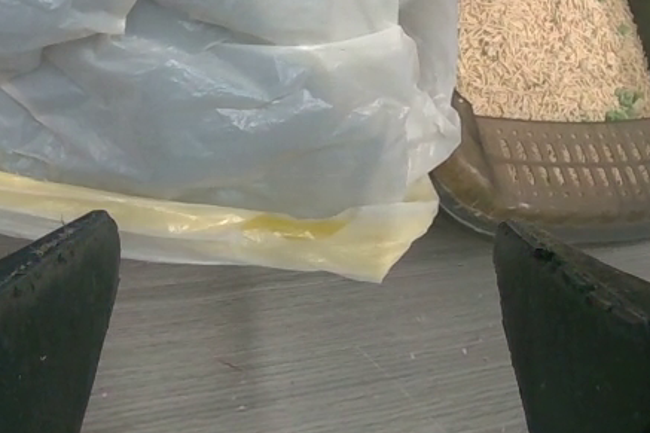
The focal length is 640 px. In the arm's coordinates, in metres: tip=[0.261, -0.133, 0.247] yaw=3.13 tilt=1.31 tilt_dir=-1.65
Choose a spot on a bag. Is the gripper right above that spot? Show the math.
Bag: at (58, 33)
Spot straight below the gripper: (200, 354)
Gap right in the picture ≈ -0.058 m
Gap up in the picture ≈ 0.035 m
Picture right, in the arm's axes = (cos(yaw), sin(yaw)) = (cos(3.13), sin(3.13)) = (-1.000, 0.012)
Picture up, in the arm's axes = (-sin(yaw), cos(yaw)) = (-0.012, -1.000)
Move = gap right * picture right + gap up * picture up = -0.058 * (-1.000, 0.012) + 0.035 * (-0.012, -1.000) = (0.058, -0.036) m
New position = tip + move = (0.261, -0.133) + (0.058, -0.036) = (0.319, -0.169) m
Distance to move = sqrt(0.058^2 + (-0.036)^2) = 0.068 m
Lined up (within 0.02 m)? 0.068 >= 0.02, so no
